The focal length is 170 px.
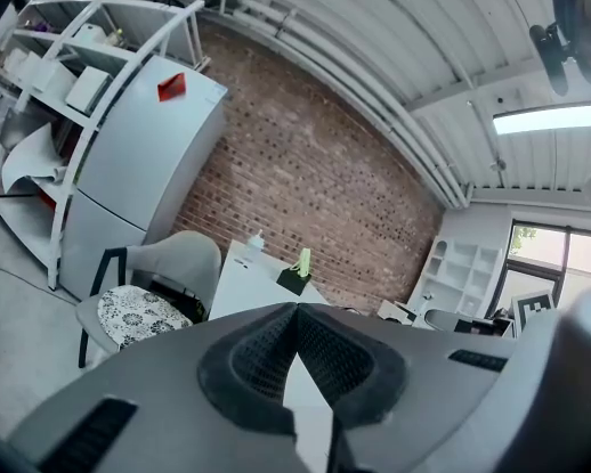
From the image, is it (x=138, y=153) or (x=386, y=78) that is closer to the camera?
(x=138, y=153)

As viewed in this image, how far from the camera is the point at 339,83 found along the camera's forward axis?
127.9cm

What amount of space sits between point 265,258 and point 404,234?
77.33 inches

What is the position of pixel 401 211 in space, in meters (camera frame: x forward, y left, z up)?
(2.072, -1.405, 0.314)

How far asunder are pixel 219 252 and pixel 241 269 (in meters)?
0.136

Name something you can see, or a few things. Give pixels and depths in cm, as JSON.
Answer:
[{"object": "table", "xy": [251, 284], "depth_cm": 71.7}]

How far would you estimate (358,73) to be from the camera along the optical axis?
1090mm

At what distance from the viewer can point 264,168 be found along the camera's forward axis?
141.1 centimetres

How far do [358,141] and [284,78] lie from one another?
1.026m

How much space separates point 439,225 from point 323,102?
9.055ft

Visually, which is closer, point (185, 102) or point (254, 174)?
point (185, 102)

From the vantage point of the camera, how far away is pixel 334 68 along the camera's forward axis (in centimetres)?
114.6

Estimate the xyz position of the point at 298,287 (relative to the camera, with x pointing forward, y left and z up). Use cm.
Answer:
(86.7, -1.5, -26.2)

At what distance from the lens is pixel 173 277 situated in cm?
74.4

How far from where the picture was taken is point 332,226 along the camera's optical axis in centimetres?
175.2

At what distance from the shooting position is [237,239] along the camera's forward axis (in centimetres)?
146.2

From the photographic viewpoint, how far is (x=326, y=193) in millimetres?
1658
